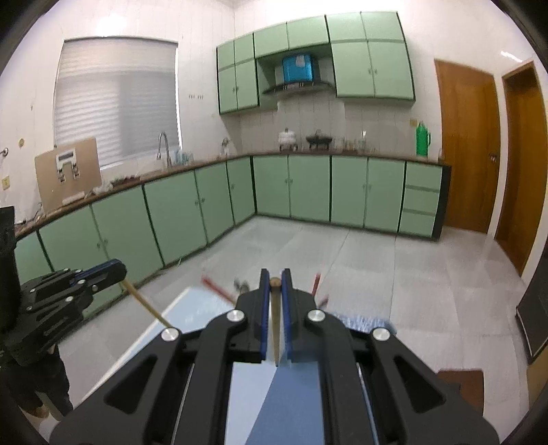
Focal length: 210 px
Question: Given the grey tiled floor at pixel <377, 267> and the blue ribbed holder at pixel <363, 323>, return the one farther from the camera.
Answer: The grey tiled floor.

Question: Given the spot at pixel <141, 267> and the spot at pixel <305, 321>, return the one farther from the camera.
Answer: The spot at pixel <141, 267>.

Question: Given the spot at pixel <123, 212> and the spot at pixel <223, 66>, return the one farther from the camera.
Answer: The spot at pixel <223, 66>.

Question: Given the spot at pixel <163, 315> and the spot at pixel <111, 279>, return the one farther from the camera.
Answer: The spot at pixel <163, 315>.

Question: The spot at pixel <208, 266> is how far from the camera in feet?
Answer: Roughly 5.5 ft.

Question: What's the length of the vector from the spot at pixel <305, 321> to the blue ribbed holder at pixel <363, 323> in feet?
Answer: Roughly 1.6 ft.

